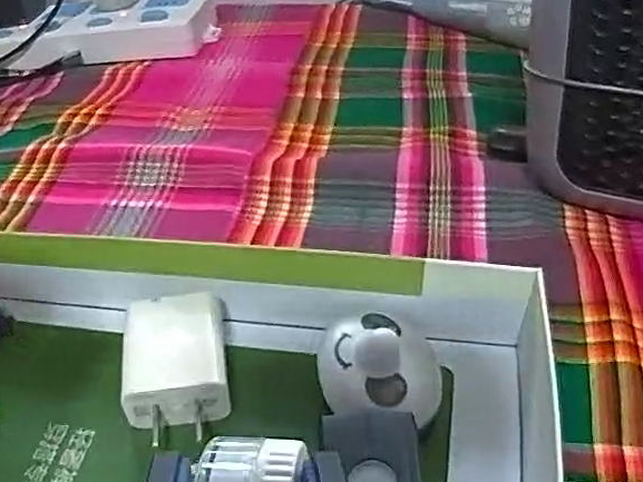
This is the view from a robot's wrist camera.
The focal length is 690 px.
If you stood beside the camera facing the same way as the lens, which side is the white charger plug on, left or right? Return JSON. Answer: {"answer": "left"}
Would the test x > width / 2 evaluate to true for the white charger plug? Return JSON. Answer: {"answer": "no"}
